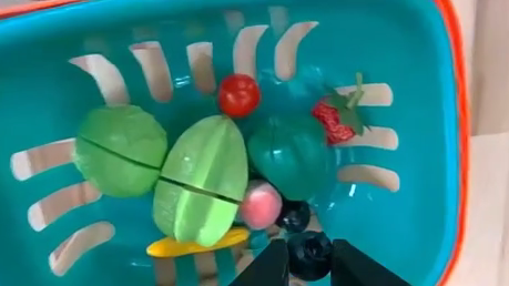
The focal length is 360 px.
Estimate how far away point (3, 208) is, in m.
0.156
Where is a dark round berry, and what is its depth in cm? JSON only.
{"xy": [309, 243], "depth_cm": 10.6}
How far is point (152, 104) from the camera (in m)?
0.217
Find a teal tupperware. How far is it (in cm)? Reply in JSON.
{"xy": [14, 91], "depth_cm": 14.5}
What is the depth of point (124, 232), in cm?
23.6
